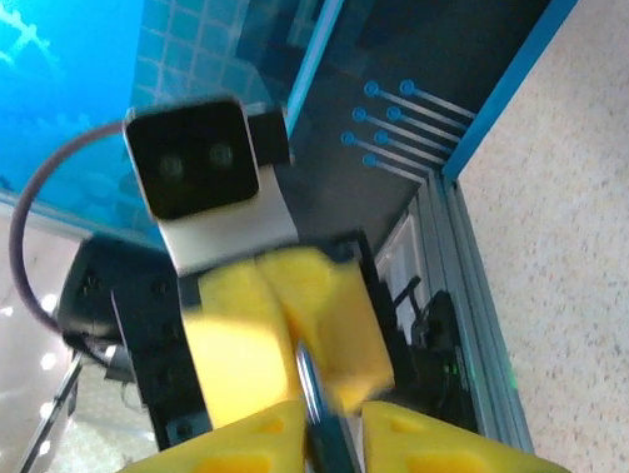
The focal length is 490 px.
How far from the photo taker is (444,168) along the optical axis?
2.141ft

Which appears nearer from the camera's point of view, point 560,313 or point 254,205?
point 254,205

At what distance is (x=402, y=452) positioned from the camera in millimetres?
69

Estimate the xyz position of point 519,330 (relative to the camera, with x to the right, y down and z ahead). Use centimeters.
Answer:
(15.9, 7.3, 37.2)

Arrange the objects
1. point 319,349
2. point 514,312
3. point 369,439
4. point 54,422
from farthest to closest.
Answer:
point 54,422
point 514,312
point 319,349
point 369,439

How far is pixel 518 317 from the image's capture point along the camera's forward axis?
37.9 cm

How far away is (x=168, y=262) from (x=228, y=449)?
0.200m

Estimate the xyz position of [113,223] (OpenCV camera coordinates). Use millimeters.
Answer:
(-312, -20, 767)

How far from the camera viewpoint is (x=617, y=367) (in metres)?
0.276

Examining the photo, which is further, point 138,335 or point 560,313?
point 560,313

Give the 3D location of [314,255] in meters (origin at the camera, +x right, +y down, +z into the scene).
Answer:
(0.000, 0.006, 0.157)

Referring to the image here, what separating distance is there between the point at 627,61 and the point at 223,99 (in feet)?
1.085

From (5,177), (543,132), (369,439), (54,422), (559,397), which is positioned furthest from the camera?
(54,422)

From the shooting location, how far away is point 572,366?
30.9 cm

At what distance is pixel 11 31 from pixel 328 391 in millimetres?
663

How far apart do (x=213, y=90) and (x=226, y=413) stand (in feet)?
1.809

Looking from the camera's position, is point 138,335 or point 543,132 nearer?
point 138,335

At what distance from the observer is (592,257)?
32.4 centimetres

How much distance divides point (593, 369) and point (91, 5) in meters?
0.605

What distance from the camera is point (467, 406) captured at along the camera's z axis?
396 mm

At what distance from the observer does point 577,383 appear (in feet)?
0.984

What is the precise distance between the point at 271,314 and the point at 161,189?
3.19 inches

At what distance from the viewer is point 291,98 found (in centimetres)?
61.1
